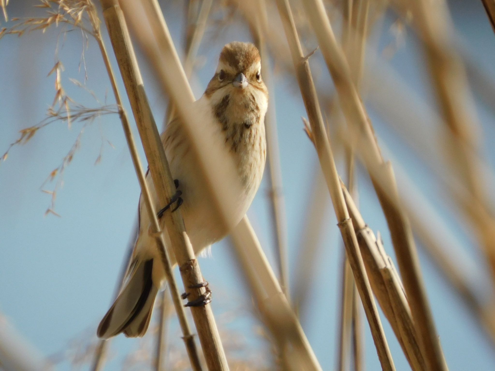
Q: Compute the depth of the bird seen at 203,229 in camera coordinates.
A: 34.8 cm
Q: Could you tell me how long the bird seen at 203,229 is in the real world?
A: 14.0 cm
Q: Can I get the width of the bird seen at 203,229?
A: 4.6 cm
